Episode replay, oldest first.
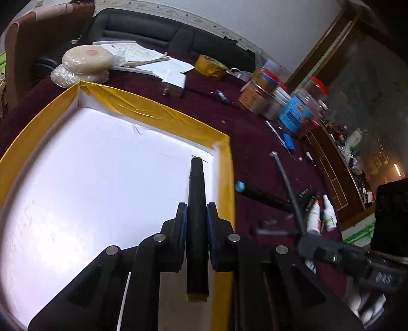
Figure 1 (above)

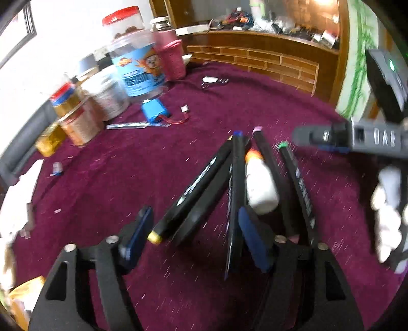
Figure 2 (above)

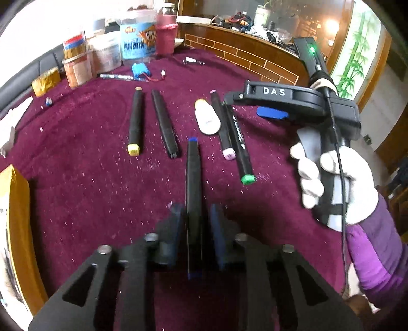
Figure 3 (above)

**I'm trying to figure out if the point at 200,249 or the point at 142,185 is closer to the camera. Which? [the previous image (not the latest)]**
point at 200,249

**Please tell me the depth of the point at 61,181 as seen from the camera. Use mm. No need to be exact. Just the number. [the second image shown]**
246

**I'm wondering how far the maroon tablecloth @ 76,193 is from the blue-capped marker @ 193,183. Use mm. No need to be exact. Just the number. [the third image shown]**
131

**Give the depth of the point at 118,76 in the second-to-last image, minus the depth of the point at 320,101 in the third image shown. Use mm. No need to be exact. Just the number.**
170

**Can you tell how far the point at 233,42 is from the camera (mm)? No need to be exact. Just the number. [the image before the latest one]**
698

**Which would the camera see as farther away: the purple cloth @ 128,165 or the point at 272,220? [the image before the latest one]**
purple cloth @ 128,165

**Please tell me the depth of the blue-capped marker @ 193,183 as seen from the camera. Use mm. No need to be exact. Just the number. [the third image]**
152

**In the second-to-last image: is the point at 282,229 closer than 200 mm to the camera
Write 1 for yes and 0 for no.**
1

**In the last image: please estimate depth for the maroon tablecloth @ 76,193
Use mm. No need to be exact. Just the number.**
135

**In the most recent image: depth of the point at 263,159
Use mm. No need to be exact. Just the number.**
194

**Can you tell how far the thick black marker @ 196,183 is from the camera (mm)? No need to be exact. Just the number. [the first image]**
137

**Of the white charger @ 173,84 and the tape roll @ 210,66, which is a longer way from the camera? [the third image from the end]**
tape roll

